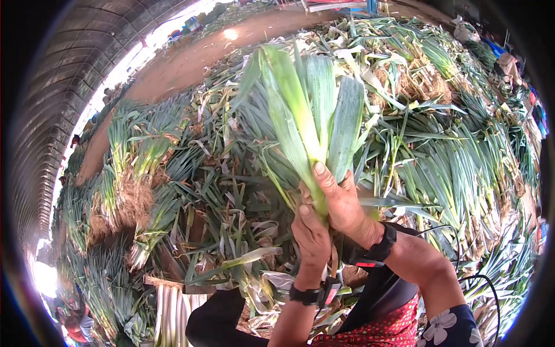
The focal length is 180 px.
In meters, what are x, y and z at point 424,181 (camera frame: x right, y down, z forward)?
(0.700, 0.009, 0.667)

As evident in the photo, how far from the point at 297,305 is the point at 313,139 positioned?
28.6cm

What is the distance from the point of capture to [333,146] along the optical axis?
0.730ft

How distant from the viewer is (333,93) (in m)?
0.20

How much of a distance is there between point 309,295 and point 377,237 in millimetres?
161

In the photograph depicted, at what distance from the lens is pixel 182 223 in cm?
98.2

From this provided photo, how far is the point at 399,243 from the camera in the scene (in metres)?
0.25

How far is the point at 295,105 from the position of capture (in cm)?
20.5

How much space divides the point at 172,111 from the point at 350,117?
1678 mm

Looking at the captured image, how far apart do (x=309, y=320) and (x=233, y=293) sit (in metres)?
0.46

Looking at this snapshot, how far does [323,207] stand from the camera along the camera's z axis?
0.28m

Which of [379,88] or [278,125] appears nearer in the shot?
[278,125]

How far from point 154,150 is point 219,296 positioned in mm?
1098

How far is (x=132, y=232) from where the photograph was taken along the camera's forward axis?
3.446ft

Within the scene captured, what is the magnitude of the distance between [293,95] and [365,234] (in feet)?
0.74

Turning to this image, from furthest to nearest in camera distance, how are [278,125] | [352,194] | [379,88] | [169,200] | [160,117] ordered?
[160,117] → [169,200] → [379,88] → [352,194] → [278,125]

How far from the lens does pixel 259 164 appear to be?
33.66 inches

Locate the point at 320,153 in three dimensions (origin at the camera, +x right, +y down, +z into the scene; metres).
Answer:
(0.050, -0.035, 0.232)

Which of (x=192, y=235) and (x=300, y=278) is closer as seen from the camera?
(x=300, y=278)

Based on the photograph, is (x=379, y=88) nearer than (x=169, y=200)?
Yes

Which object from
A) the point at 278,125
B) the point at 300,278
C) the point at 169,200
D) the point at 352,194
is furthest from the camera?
the point at 169,200

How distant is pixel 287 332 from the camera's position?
24.6 centimetres

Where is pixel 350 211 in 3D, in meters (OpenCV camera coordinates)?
(0.098, 0.047, 0.241)
